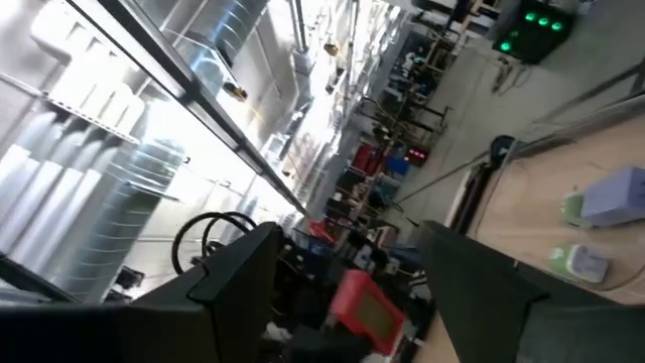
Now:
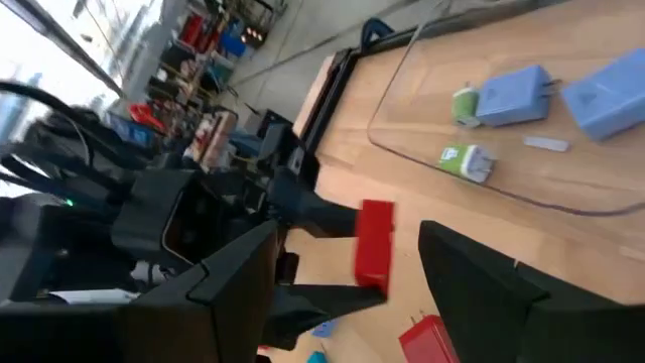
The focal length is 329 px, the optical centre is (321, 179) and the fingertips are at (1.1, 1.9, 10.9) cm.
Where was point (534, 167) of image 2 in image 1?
out of view
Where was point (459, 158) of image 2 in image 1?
[564, 257]
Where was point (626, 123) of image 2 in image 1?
out of view
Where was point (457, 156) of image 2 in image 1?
[562, 256]
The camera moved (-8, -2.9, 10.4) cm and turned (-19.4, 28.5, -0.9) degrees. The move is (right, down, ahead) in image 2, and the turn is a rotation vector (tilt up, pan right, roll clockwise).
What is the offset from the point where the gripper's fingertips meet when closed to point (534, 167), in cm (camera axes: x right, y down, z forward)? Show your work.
Same point in image 1: out of view, so can't triangulate
Depth by eye ≈ 29.8 cm
Right of the camera ≈ 19.6 cm
Down from the camera ≈ -1.1 cm
From the fingertips = (right, down, depth) - fingertips = (19.6, -1.1, 29.8) - (1.1, 1.9, 10.9) = (18.5, -3.0, 18.9) cm
Is that point where the fingertips would close? no
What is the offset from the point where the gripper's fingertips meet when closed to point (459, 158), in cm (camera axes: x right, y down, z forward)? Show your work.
Same point in image 1: (564, 257)
Lens distortion: small
Without the rotation = (564, 257) rotated by (19.4, -28.5, 0.9) degrees = (364, 140)
Shift in x = 364 - 459 = -95 px
Pixels from centre = 364 - 321 = 43 px
Depth = (focal length · move right - pixels from centre · move ahead) / shift = (329 · (-8) - 43 · 10.4) / (-95) = (-2632 - 447.2) / (-95) = -3079.2 / (-95) = 32.4 cm
Right of the camera = (x - centre x) · depth / focal length = (459 - 321) · 32.4 / 329 = 13.6 cm
Down from the camera = (y - centre y) · depth / focal length = (158 - 179) · 32.4 / 329 = -2.1 cm
From the fingertips = (right, down, depth) - fingertips = (13.6, -2.1, 32.4) - (1.1, 1.9, 10.9) = (12.5, -4.0, 21.5) cm
Is that point where the fingertips would close? no
